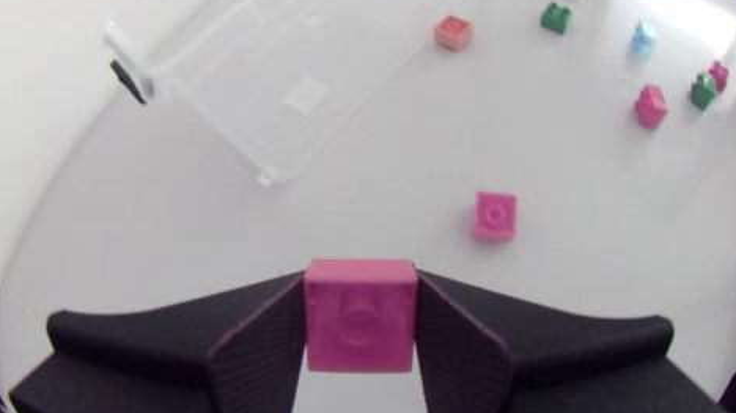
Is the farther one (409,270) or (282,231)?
(282,231)

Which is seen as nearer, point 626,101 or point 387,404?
point 387,404

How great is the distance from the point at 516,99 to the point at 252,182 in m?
0.27

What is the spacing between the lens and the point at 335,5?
0.21m

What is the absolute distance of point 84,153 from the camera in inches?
16.57

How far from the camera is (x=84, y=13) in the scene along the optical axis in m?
0.34

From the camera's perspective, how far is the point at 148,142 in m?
0.39

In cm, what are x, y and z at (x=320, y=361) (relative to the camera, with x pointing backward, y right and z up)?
(-9.5, -1.3, -4.5)

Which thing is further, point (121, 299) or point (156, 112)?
point (156, 112)

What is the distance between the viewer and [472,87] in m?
0.32

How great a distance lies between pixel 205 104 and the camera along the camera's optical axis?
0.19 m

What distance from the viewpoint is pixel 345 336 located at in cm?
9.5

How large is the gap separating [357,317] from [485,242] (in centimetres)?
19.1

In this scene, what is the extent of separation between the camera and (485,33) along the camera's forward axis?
1.158 feet

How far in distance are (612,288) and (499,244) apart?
0.334 feet

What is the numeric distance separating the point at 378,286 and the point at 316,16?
19.1 cm

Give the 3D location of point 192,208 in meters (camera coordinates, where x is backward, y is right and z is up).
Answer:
(-0.329, -0.176, -0.004)

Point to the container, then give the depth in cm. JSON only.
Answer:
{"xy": [241, 77], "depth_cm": 19.6}
